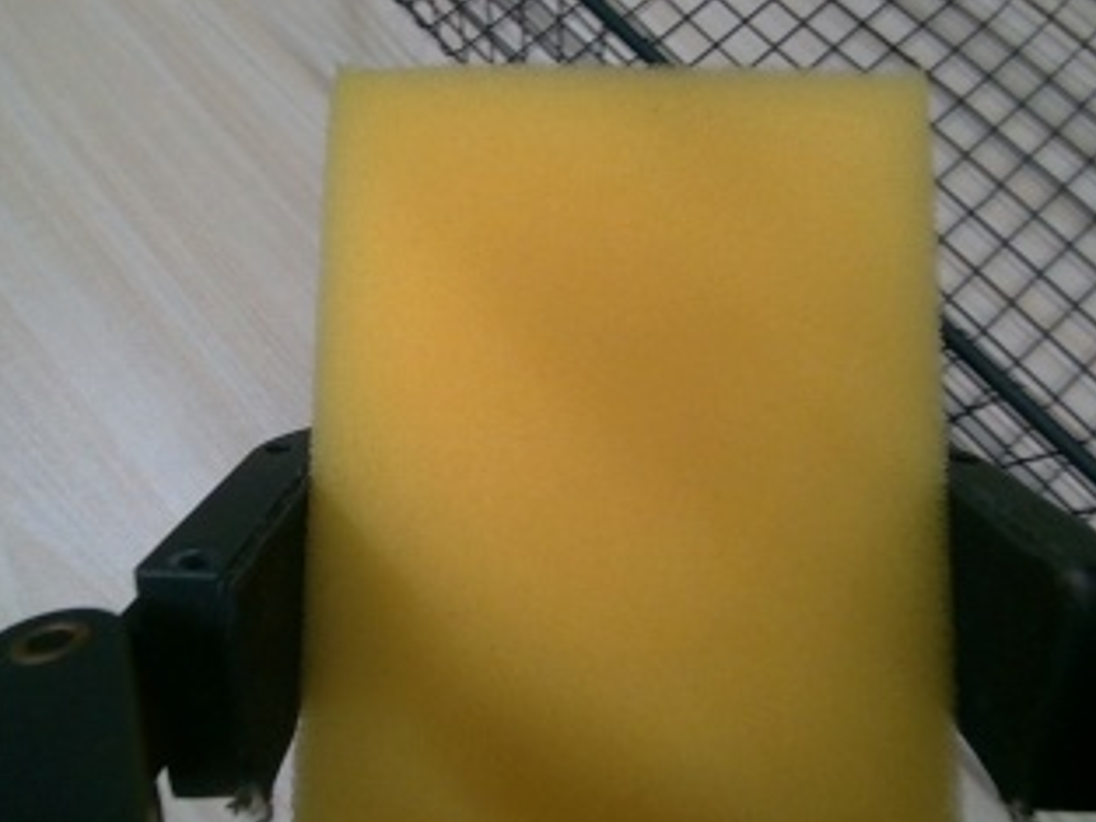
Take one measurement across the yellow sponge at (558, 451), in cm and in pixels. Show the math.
Actual size ≈ 6.5 cm
Endpoints: (313, 451), (943, 451)
Size in pixels = 943 − 313 = 630 px
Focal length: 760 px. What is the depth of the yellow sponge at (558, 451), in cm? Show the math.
Depth = focal length × actual size / size in pixels = 760 × 6.5 / 630 = 7.8 cm
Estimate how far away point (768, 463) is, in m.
0.077
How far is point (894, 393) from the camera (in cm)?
7.8
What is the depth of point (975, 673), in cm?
7.5
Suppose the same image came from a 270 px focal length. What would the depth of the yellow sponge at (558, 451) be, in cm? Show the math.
Depth = focal length × actual size / size in pixels = 270 × 6.5 / 630 = 2.8 cm
